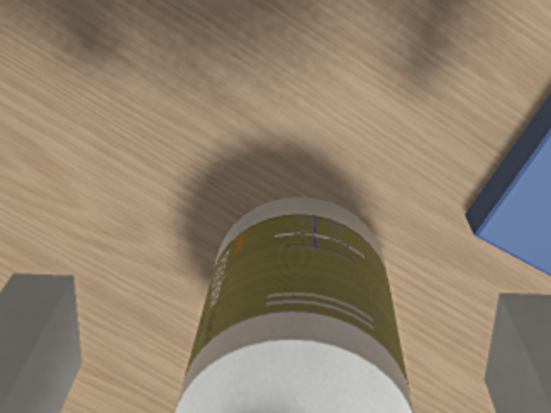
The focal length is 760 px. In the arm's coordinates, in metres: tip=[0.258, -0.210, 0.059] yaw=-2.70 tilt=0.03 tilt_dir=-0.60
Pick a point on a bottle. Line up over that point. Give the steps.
Bottle: at (295, 408)
Going straight down, the gripper lands at: (297, 141)
Error right in the picture ~ 0.003 m
Error up in the picture ~ -0.029 m
Picture right, in the arm's axes = (cos(yaw), sin(yaw)) = (cos(-2.70), sin(-2.70)) = (-0.904, -0.427)
Picture up, in the arm's axes = (-sin(yaw), cos(yaw)) = (0.427, -0.904)
Move = error right * picture right + error up * picture up = 0.003 * (-0.904, -0.427) + (-0.029) * (0.427, -0.904) = (-0.015, 0.025) m
Target = tip + move = (0.258, -0.210) + (-0.015, 0.025) = (0.243, -0.185) m
Distance to move = sqrt((-0.015)**2 + 0.025**2) = 0.029 m
Lined up before the move (within 0.02 m)? 0.029 >= 0.02, so no
